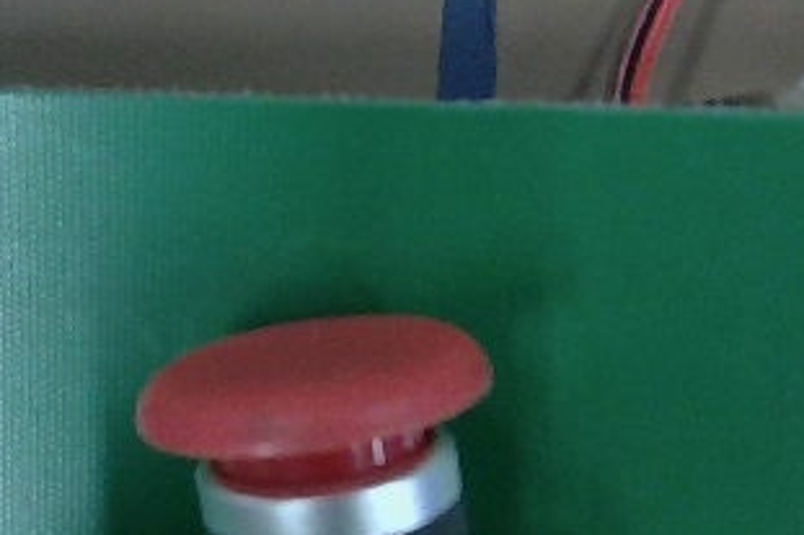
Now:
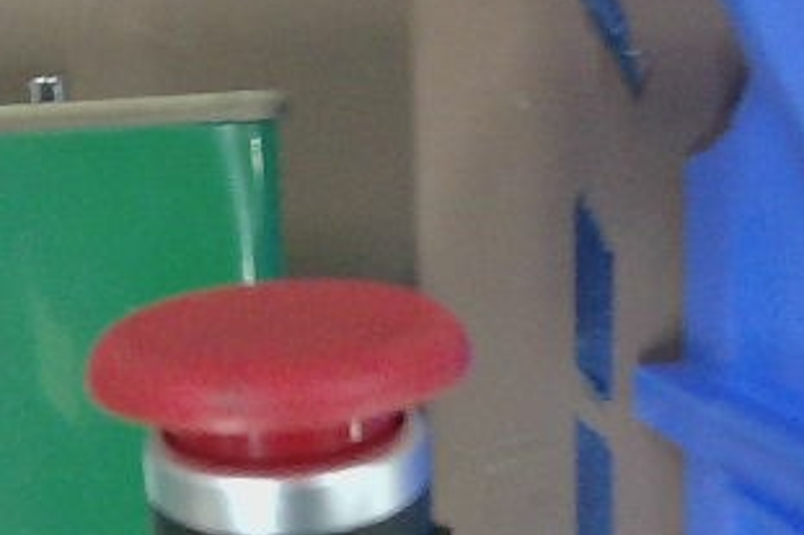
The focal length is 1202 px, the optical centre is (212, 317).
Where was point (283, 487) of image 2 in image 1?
moved
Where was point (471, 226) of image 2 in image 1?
out of view
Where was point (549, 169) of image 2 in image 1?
out of view
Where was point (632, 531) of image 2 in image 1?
out of view
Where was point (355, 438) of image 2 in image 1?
moved
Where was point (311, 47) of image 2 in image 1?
out of view
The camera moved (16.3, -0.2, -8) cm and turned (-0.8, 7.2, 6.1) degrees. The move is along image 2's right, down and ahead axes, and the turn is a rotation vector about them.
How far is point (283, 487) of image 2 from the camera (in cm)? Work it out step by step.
In image 1: it moved, so can't triangulate
Depth ≈ 12.4 cm
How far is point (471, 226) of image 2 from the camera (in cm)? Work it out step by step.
In image 1: out of view, so can't triangulate
Depth ≈ 31.4 cm
